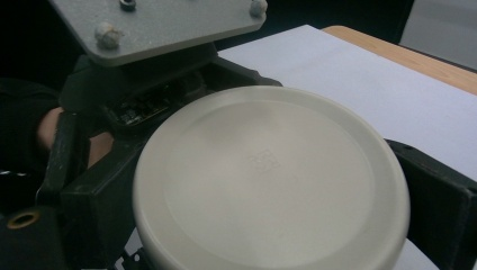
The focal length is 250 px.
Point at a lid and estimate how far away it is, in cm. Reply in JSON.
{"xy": [270, 188], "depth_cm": 6.9}
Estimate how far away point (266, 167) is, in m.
0.07
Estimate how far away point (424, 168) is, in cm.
7.1
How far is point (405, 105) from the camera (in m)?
0.33
